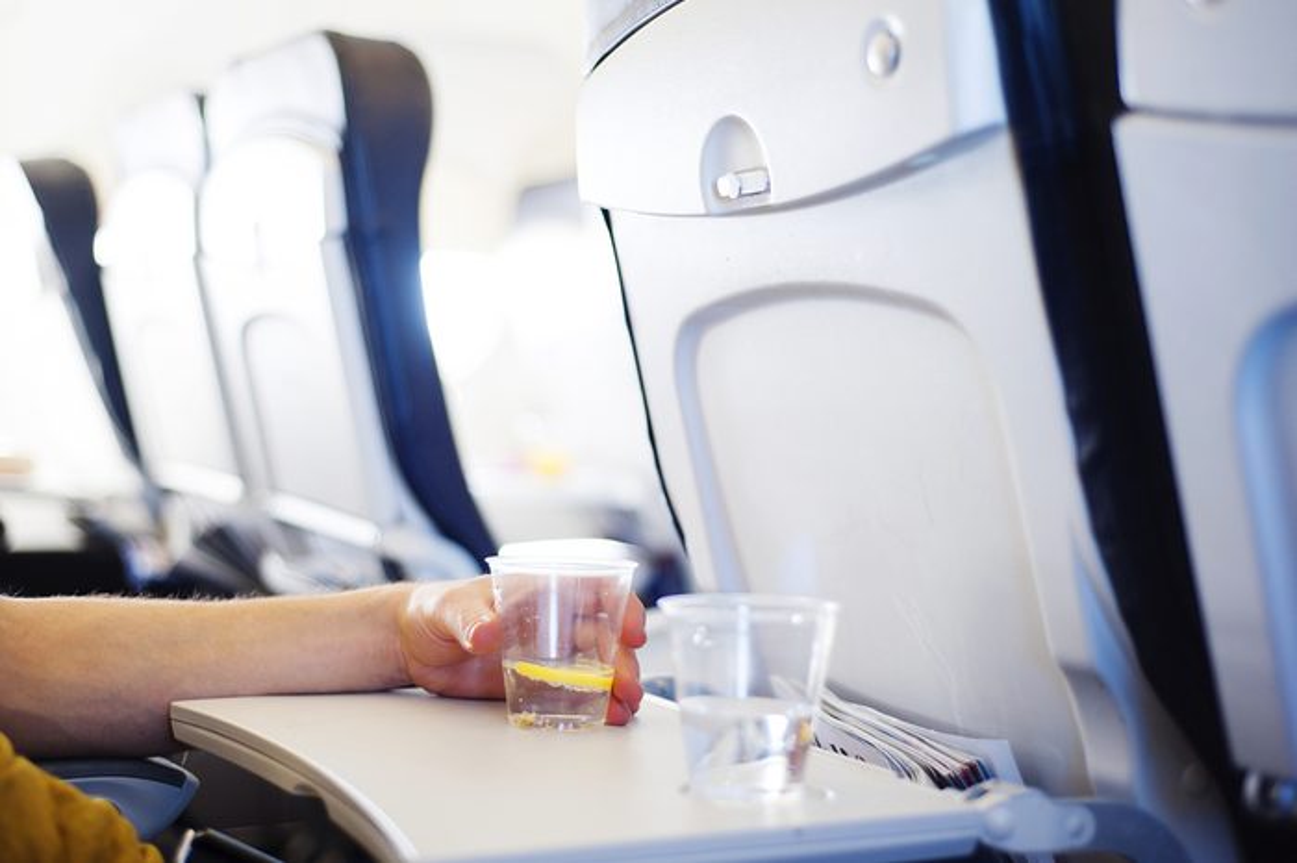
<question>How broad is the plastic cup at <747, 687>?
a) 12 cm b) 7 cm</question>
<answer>b</answer>
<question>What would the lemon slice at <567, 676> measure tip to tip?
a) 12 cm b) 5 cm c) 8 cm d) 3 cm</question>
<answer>b</answer>
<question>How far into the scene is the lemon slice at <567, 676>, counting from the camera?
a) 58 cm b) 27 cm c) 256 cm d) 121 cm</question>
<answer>d</answer>
